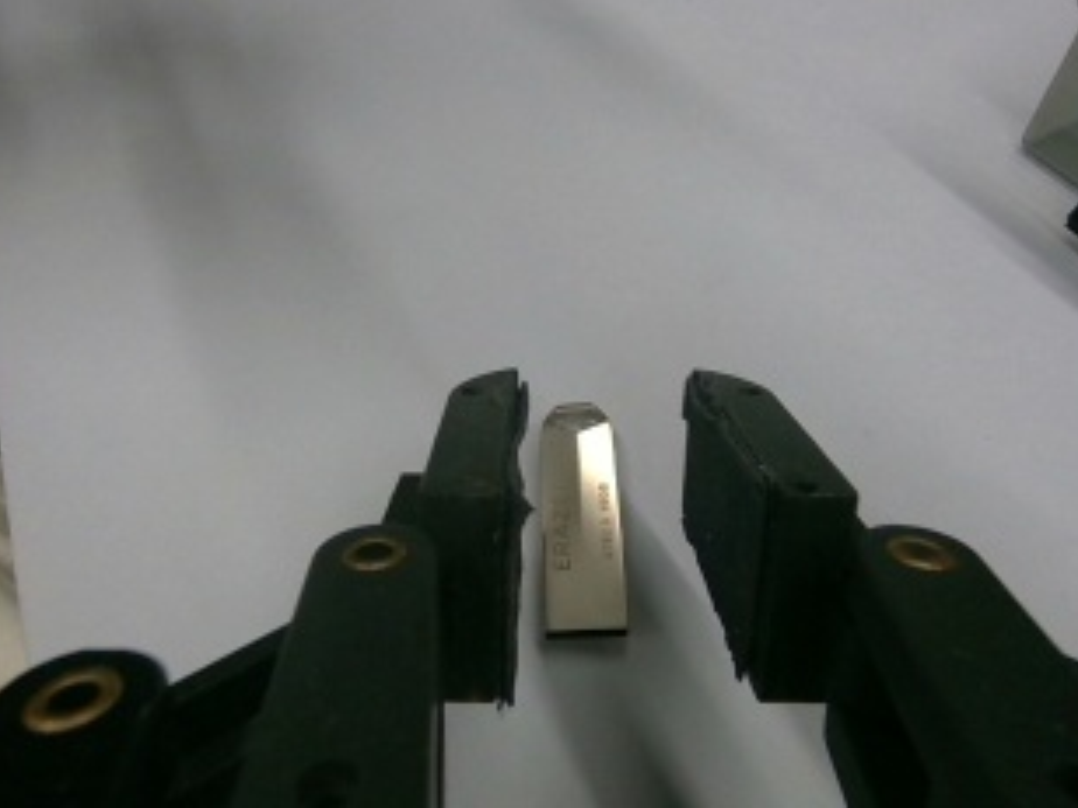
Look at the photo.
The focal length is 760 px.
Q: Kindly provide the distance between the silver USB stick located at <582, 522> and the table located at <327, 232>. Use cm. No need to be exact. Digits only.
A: 9
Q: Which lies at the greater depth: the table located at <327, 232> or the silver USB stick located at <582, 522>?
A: table
